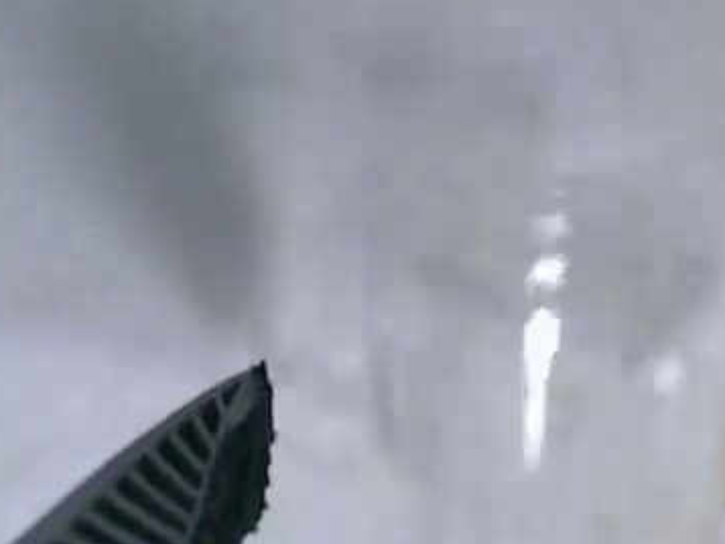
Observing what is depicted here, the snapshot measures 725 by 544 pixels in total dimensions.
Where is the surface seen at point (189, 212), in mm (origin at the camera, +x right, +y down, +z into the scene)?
(-24, -8, 125)

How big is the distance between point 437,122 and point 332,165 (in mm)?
15

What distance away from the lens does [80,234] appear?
124mm

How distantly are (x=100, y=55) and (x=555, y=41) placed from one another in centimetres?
5.8

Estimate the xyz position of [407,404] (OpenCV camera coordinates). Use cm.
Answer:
(0.7, 2.0, 14.0)

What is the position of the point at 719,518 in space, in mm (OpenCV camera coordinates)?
(58, 40, 154)

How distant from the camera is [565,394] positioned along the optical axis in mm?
141

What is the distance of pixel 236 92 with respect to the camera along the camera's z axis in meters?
0.12

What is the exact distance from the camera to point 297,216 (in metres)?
0.13

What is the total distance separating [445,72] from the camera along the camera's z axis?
0.389 ft

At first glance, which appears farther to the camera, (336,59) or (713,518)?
(713,518)

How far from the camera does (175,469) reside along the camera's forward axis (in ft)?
0.34

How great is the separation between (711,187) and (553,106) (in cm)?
2.6

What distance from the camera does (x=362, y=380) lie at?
0.450 ft

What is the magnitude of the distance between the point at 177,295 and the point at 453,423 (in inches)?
1.82

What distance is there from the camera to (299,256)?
5.01 inches

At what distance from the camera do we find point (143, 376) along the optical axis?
0.444ft

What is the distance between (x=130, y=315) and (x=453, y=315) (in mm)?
46

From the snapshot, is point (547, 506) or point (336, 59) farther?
point (547, 506)

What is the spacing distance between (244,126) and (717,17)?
6.2 centimetres
